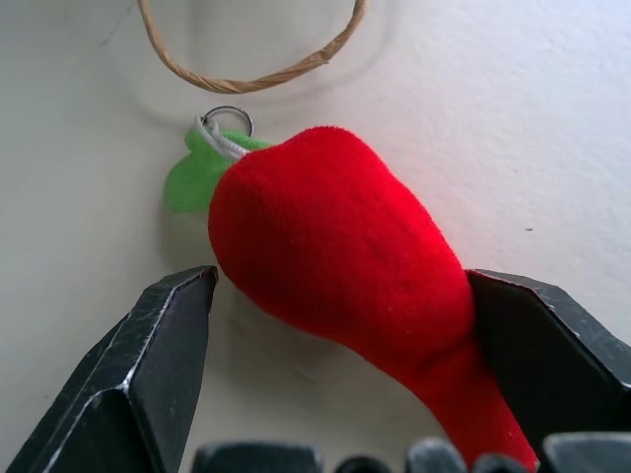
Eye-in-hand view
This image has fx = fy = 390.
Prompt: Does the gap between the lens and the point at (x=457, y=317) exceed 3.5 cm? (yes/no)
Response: yes

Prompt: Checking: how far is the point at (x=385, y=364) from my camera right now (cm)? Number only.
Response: 8.8

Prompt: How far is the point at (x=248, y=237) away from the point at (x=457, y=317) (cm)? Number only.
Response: 5.0

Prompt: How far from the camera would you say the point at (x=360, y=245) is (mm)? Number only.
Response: 81

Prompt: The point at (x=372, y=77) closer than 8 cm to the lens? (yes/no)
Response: no

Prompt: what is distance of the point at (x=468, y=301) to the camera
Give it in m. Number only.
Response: 0.087

